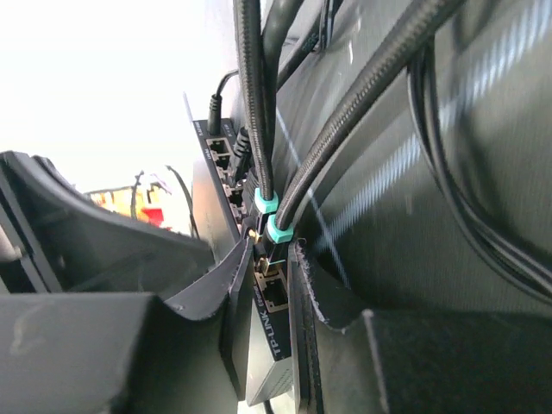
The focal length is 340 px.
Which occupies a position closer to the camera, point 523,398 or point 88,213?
point 523,398

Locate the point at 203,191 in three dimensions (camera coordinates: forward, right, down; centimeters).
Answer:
(22.0, -4.8, -1.0)

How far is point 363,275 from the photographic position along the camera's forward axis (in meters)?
0.113

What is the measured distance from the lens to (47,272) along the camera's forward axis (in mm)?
165

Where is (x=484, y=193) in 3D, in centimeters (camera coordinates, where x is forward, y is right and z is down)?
(6.7, 4.1, -0.3)

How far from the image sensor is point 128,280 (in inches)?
7.59

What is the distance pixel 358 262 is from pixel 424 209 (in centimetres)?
3.8

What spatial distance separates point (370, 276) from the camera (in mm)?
109

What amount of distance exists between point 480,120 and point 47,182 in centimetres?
19.2

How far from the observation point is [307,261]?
11.3cm

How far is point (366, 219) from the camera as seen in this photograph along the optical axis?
0.348 feet

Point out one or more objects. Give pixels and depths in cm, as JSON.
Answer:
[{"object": "teal-collared plug", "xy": [279, 234], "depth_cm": 13.5}, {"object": "switch port", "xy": [275, 292], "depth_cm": 15.1}]

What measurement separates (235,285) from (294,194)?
0.128ft

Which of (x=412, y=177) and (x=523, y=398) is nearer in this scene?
(x=523, y=398)

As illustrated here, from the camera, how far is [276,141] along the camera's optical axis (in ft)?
0.531

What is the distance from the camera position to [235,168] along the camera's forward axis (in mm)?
187

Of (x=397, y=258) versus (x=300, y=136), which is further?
(x=300, y=136)

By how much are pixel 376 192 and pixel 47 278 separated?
0.533 ft
